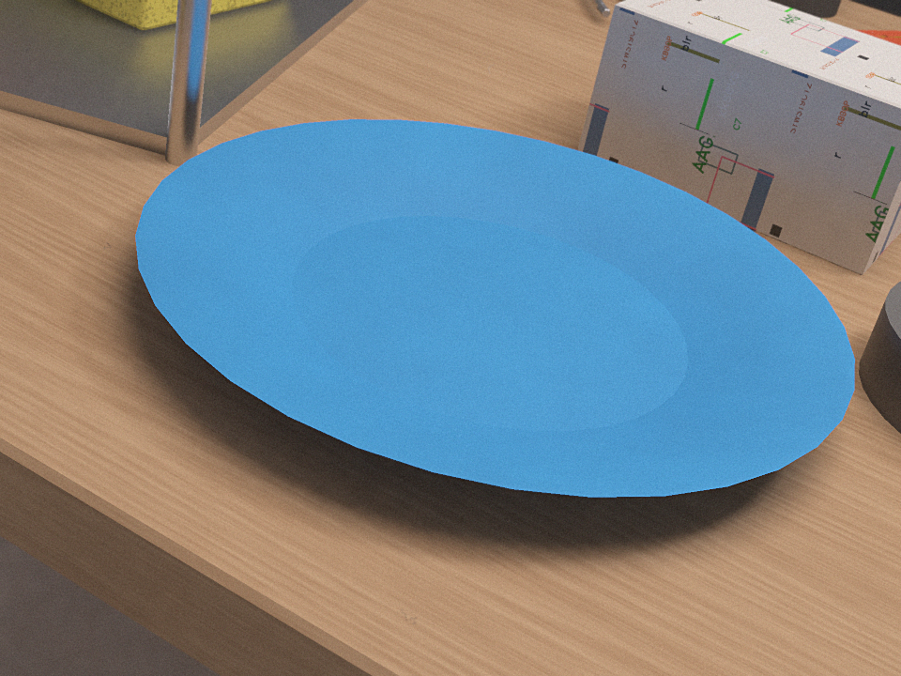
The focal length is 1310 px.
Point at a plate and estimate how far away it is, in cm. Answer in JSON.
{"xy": [496, 308], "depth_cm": 40.2}
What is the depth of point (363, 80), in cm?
55.5
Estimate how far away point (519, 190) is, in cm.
46.4
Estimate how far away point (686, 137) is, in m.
0.499
